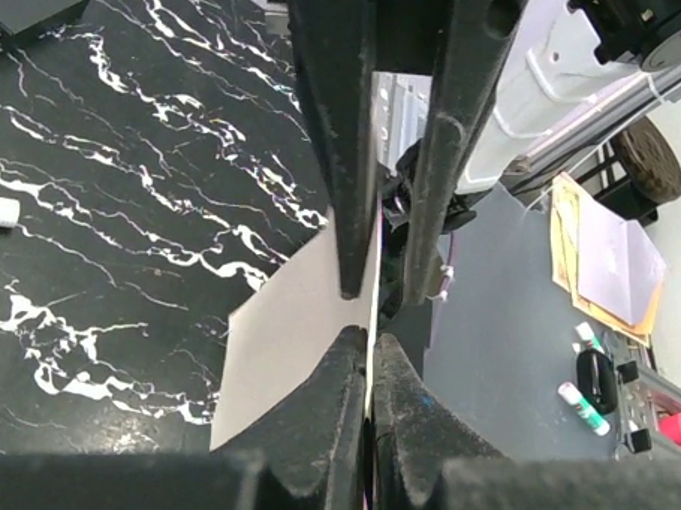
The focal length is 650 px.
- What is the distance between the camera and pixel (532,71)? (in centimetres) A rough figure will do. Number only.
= 50
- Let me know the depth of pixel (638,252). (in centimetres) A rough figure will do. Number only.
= 106
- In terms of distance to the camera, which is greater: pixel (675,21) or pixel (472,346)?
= pixel (472,346)
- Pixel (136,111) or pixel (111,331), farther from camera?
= pixel (136,111)
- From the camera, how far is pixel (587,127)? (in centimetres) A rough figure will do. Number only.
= 92
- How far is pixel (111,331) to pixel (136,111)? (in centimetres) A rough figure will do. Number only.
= 22
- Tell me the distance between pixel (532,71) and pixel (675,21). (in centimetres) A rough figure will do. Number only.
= 11
